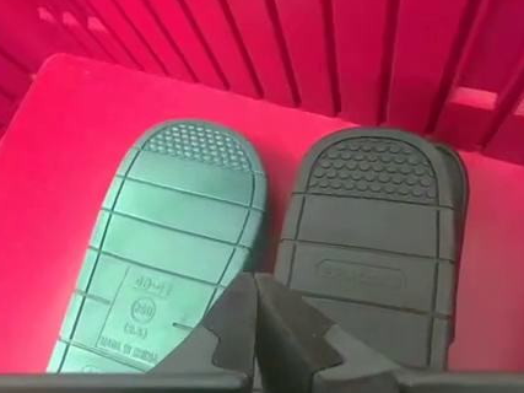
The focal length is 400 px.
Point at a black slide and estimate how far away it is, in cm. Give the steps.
Position in the image: (372, 235)
Endpoints: (281, 235), (459, 254)
Apparent span = √((459 - 281)² + (254 - 235)²) = 179 px
Actual span ≈ 7.8 cm
Distance from the camera = focal length · actual span / apparent span = 400 · 7.8 / 179 = 17.4 cm
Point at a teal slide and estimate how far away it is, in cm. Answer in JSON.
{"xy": [181, 216], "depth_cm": 23.7}
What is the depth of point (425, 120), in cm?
25.5
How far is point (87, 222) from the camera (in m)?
0.350
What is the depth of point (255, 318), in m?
0.078
